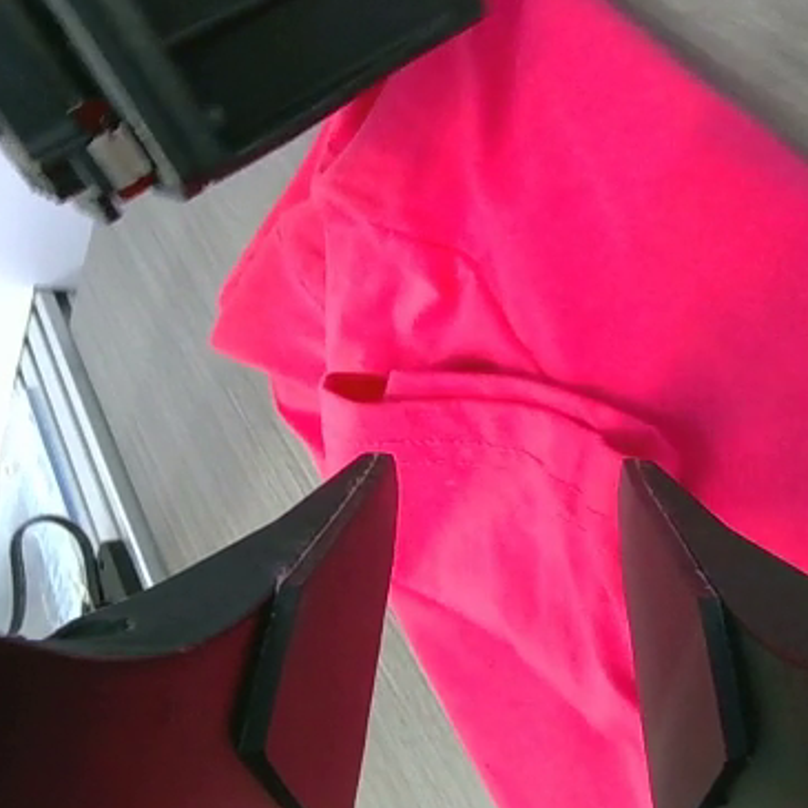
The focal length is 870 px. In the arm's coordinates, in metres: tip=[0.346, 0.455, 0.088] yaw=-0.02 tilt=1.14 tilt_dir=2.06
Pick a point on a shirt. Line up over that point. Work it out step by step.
Shirt: at (693, 330)
Spot straight below the gripper: (689, 462)
Error right in the picture: about 0.002 m
Error up in the picture: about 0.029 m
Picture right, in the arm's axes = (cos(yaw), sin(yaw)) = (cos(-0.02), sin(-0.02)) = (1.000, -0.020)
Picture up, in the arm's axes = (-sin(yaw), cos(yaw)) = (0.020, 1.000)
Move = error right * picture right + error up * picture up = 0.002 * (1.000, -0.020) + 0.029 * (0.020, 1.000) = (0.003, 0.029) m
Target = tip + move = (0.346, 0.455) + (0.003, 0.029) = (0.349, 0.484) m
Length of the move = sqrt(0.003^2 + 0.029^2) = 0.029 m
Lined up to begin with (within 0.02 m)? 0.029 >= 0.02, so no
